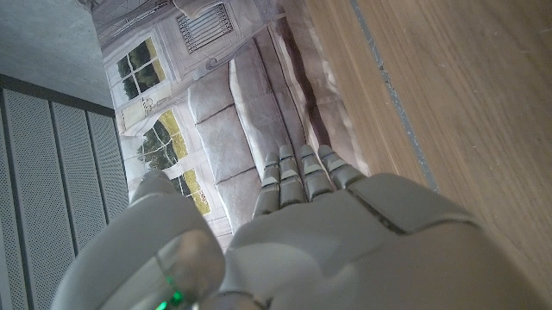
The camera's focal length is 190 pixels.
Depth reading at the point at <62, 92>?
The depth is 123.9 cm.
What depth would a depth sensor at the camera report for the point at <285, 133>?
Its depth is about 56.0 cm.
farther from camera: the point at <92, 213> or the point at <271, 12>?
Farther: the point at <92, 213>
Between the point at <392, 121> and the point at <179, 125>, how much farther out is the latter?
Approximately 29.4 cm.
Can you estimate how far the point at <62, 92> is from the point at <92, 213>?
approx 75.2 cm
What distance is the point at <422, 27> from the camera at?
Depth: 20.6 cm.
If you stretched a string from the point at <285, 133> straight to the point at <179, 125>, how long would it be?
Close to 34.5 cm.
